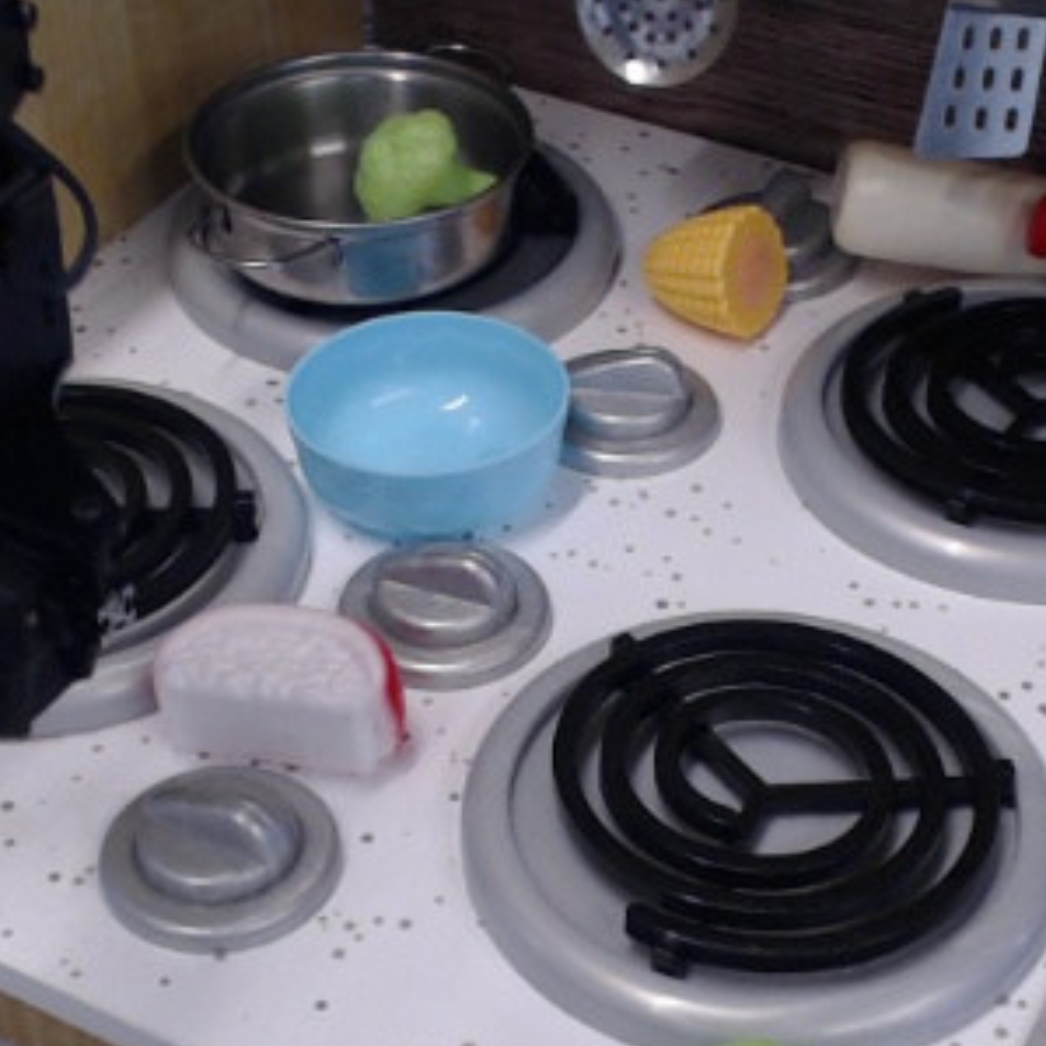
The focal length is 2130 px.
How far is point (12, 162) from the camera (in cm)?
37.5
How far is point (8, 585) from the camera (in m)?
0.39
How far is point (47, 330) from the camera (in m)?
0.40
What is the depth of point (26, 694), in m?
0.41
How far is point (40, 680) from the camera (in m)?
0.43
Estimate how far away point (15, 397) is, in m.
0.40
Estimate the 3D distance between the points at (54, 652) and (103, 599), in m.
0.04
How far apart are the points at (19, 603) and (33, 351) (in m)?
0.05
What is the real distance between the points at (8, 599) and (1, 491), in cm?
2.0
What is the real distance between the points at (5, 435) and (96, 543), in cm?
3.1
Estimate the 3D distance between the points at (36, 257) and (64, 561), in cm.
5.6
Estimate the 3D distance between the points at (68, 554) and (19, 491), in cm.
1.8
